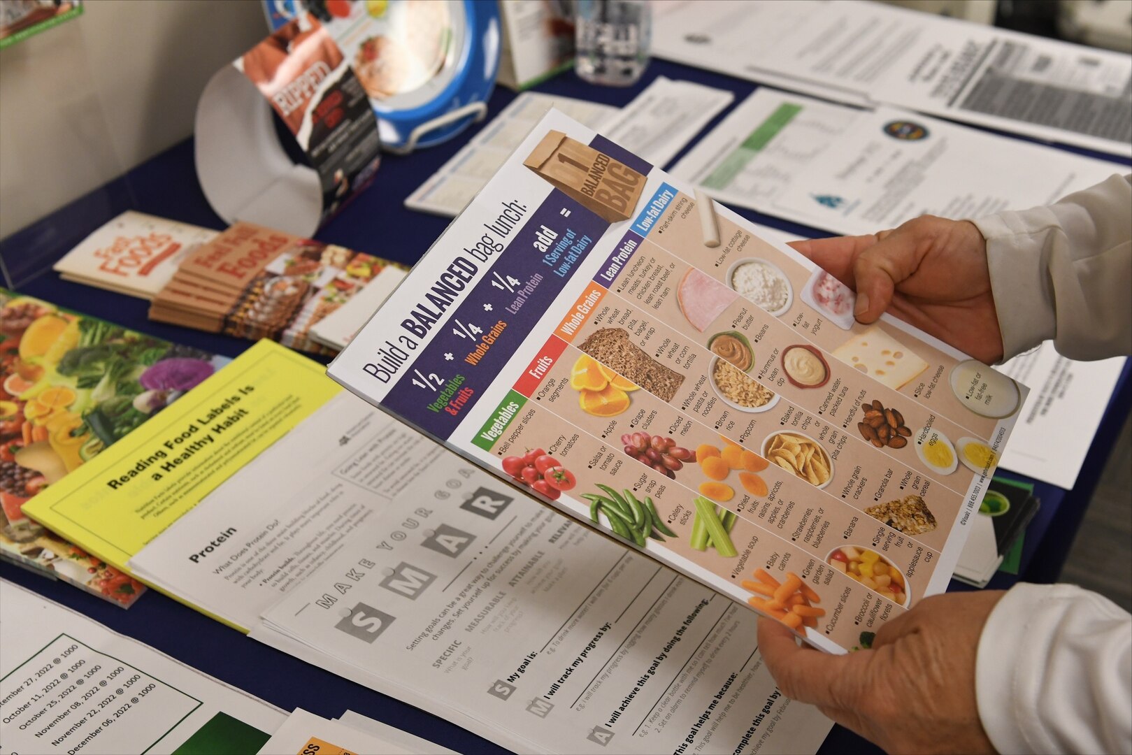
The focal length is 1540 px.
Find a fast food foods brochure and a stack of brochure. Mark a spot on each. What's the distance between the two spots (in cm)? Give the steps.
Fast food foods brochure: pixel (691, 389), depth ≈ 68.0 cm
Stack of brochure: pixel (272, 288), depth ≈ 89.2 cm
Gap in the image plane ≈ 23.2 cm
Depth gap = 89.2 - 68.0 = 21.2 cm
Straight-line distance = √(gap in the image plane² + depth gap²) = √(23.2² + 21.2²) = 31.4 cm
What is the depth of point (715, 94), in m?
1.13
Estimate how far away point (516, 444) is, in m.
0.64
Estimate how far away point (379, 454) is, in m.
0.80
